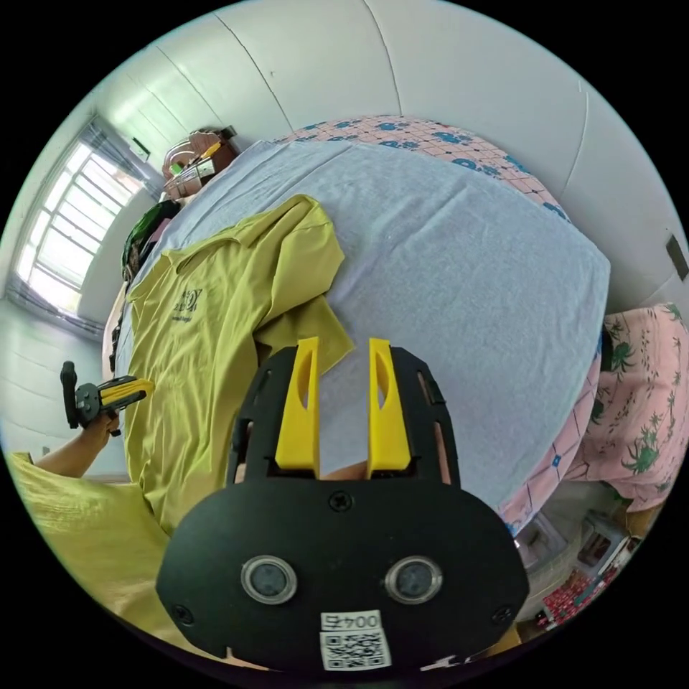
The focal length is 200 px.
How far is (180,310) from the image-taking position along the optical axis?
345mm

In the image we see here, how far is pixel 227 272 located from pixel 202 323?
4.13 inches

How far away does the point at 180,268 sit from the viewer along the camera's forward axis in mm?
375

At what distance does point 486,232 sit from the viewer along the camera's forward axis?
207 millimetres

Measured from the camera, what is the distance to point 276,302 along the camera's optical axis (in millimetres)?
212

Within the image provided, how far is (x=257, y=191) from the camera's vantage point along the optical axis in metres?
0.386

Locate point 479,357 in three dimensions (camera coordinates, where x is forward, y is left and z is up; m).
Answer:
(0.181, -0.139, -0.007)

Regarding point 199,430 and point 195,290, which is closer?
point 199,430

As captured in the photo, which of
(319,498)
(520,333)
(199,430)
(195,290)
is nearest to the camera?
(319,498)

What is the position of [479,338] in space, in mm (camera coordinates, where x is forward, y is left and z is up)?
(185, -142, 13)

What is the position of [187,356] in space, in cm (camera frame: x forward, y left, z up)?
(29.3, 28.3, -1.0)

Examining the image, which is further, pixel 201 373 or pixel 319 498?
pixel 201 373

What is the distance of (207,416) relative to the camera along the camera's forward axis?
0.244 metres

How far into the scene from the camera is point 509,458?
5.75 inches

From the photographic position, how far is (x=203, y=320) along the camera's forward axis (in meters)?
0.305

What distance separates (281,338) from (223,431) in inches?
5.53

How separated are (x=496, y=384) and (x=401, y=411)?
0.162m

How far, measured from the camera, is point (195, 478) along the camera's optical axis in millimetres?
205

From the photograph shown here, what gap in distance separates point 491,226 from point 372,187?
0.207 meters

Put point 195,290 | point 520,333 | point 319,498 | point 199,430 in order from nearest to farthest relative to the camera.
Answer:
point 319,498
point 520,333
point 199,430
point 195,290

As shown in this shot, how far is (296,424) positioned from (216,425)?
8.22 inches

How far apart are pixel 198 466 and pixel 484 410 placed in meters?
0.367
